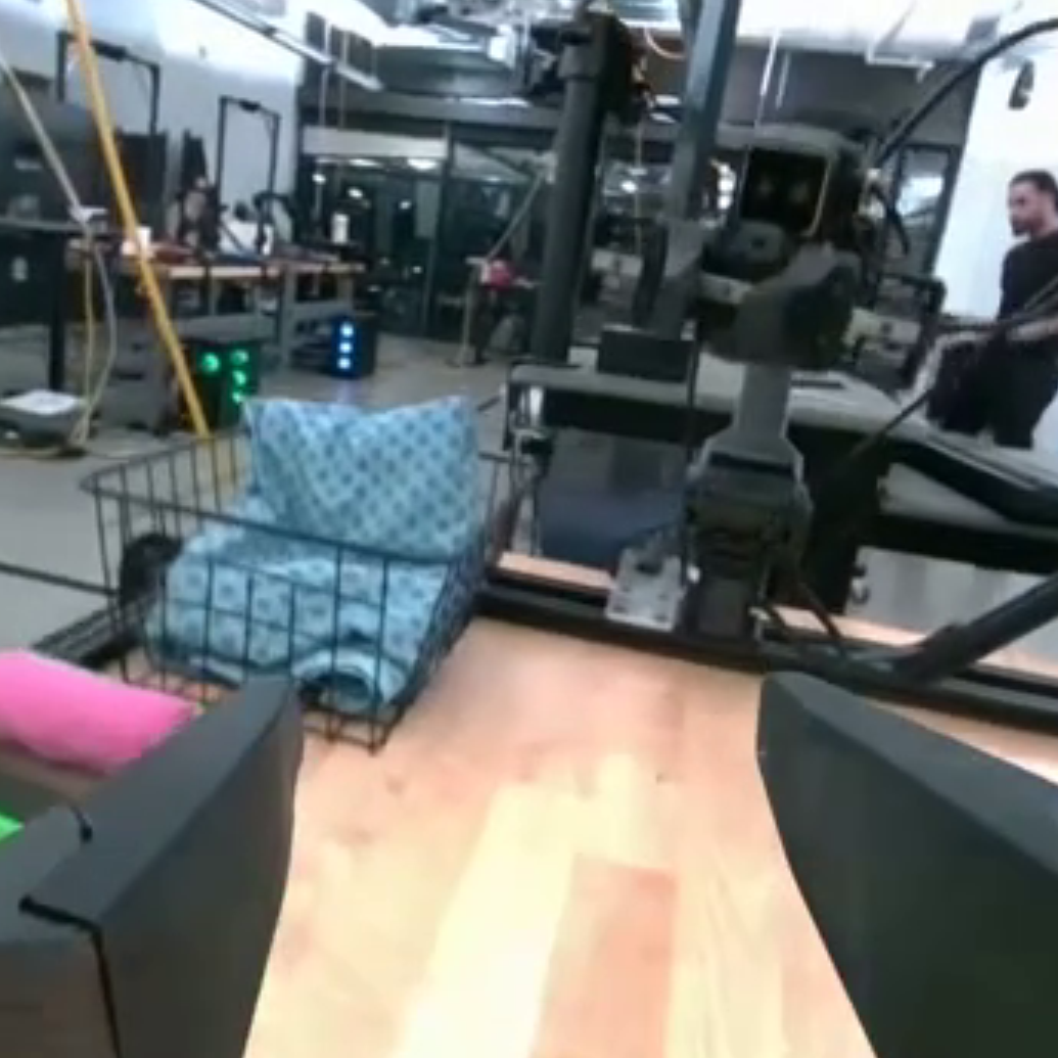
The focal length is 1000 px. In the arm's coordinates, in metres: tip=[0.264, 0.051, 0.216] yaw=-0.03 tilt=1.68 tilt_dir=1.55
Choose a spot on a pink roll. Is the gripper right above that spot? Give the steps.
Pink roll: pixel (90, 722)
Going straight down, the gripper lands: below the picture
Gap right in the picture ~ -0.148 m
Gap up in the picture ~ 0.297 m
Picture right, in the arm's axes = (cos(yaw), sin(yaw)) = (cos(-0.03), sin(-0.03)) = (1.000, -0.030)
Picture up, in the arm's axes = (-sin(yaw), cos(yaw)) = (0.030, 1.000)
Move = gap right * picture right + gap up * picture up = -0.148 * (1.000, -0.030) + 0.297 * (0.030, 1.000) = (-0.139, 0.301) m
Target = tip + move = (0.264, 0.051) + (-0.139, 0.301) = (0.125, 0.352) m
Length of the move = sqrt((-0.139)**2 + 0.301**2) = 0.332 m
Lined up (within 0.02 m)? 0.332 >= 0.02, so no
